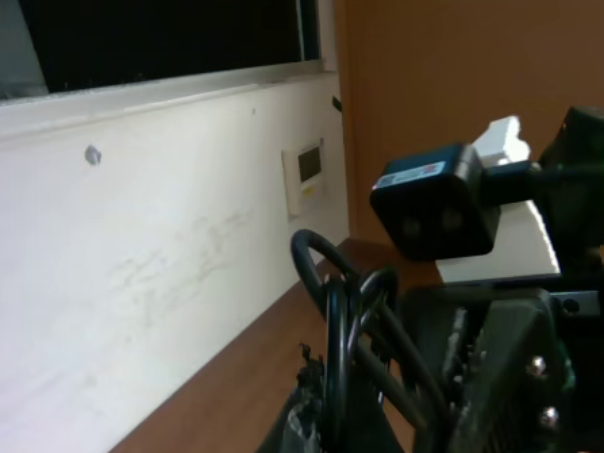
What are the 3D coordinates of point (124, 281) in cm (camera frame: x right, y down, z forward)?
(-20.2, 6.4, 52.4)

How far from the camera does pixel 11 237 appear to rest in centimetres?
41.6

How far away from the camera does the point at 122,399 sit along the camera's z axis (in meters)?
0.539

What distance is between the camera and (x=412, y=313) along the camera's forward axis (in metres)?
0.185

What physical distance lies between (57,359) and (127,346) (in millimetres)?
84

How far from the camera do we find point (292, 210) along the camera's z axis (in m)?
0.797

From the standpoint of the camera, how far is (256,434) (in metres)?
0.526

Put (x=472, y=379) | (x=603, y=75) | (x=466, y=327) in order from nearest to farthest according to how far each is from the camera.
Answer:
1. (x=472, y=379)
2. (x=466, y=327)
3. (x=603, y=75)

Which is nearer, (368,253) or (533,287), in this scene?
(533,287)

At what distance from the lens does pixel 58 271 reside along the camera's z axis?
45.6cm

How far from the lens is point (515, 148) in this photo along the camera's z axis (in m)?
0.165

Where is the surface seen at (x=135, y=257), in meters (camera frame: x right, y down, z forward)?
(-0.193, 0.037, 0.533)

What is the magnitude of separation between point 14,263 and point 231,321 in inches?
13.22

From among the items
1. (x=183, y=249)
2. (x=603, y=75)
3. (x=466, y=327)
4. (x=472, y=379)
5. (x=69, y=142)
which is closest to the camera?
(x=472, y=379)

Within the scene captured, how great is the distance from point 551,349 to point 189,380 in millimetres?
562

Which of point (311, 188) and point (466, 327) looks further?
point (311, 188)

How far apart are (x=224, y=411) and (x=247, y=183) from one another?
0.328 m

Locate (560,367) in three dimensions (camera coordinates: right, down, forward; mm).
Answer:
(95, 52, 152)

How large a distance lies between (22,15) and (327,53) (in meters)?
0.612

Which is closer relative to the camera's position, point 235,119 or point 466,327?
point 466,327

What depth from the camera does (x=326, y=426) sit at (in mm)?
67

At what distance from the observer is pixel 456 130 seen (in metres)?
0.809

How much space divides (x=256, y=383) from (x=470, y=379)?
51.0cm
